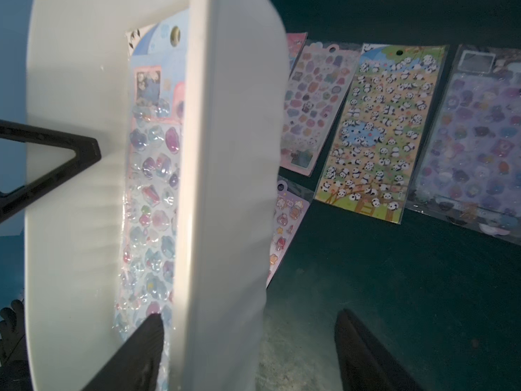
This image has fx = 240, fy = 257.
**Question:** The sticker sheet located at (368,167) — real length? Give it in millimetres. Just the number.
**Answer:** 222

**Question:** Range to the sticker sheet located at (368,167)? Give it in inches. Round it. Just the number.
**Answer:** 12

